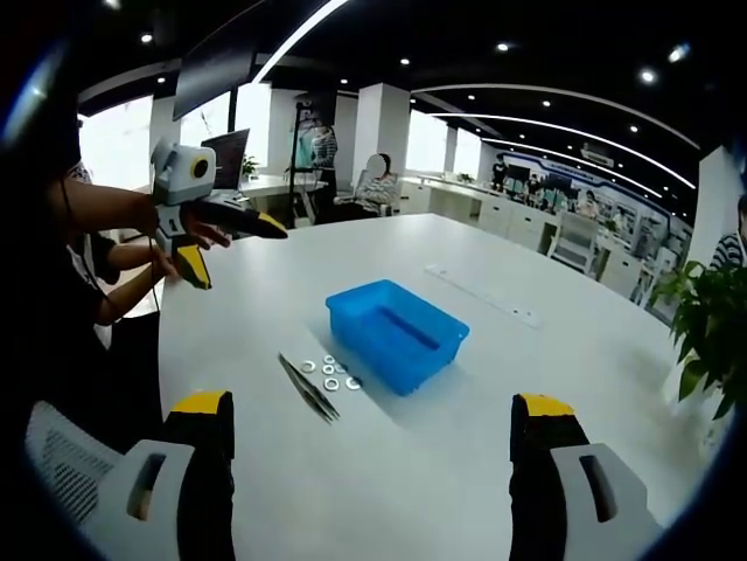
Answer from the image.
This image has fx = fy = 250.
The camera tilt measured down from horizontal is 27 deg.
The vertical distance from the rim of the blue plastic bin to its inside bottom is 52 mm.
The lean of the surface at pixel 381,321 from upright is 87 deg.
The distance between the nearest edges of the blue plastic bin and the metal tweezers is 64 mm.
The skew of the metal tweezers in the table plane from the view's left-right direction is 42 deg.
